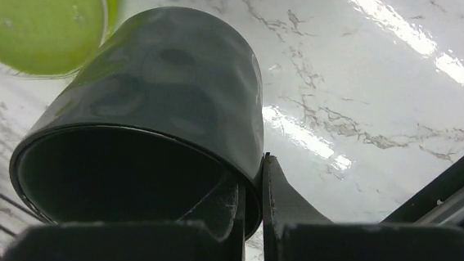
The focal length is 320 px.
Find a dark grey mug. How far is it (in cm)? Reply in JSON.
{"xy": [157, 122], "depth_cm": 9.5}
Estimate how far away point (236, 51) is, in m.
0.14
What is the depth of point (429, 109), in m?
0.24
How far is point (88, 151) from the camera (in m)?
0.14
